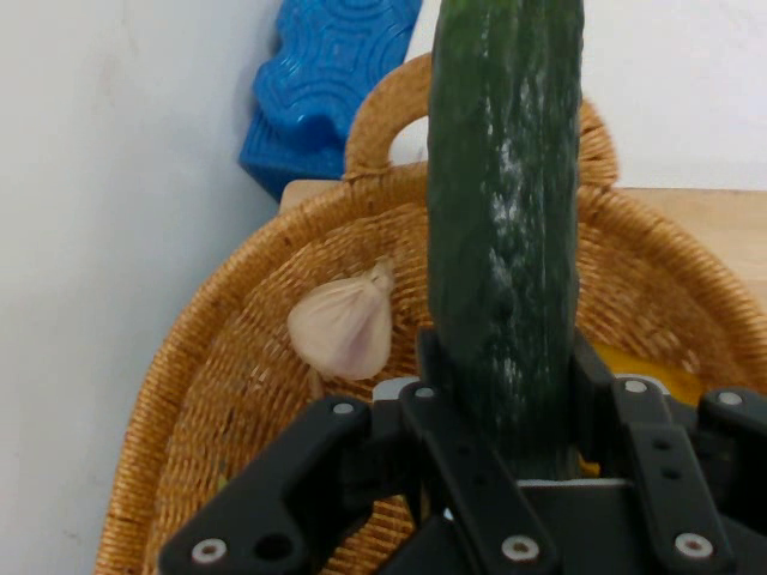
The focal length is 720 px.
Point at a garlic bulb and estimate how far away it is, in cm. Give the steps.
Location: (340, 327)
Edges: (286, 322), (392, 319)
Size in pixels = √((392 − 286)² + (322 − 319)²) = 106 px
Physical size ≈ 4.8 cm
Depth = focal length × physical size / size in pixels = 720 × 4.8 / 106 = 32.6 cm
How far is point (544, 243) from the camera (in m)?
0.160
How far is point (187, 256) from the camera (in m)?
0.531
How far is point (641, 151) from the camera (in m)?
0.375
